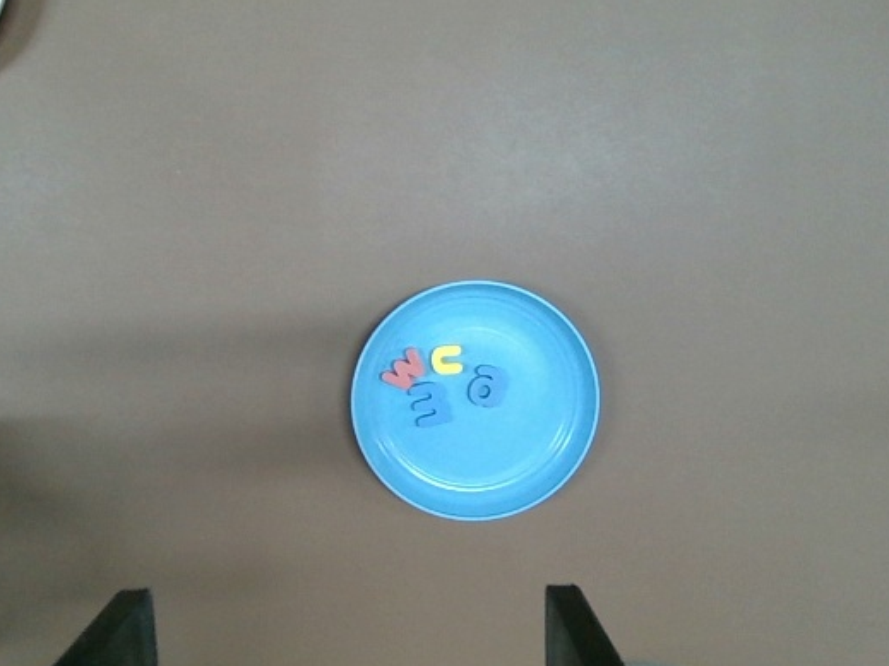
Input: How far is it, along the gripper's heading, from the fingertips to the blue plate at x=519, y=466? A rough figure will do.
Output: 0.38 m
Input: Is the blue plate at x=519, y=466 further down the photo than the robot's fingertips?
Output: no
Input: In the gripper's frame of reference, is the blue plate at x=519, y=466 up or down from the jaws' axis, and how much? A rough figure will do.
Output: down 0.08 m
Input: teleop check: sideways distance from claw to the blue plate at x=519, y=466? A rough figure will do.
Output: right 0.12 m
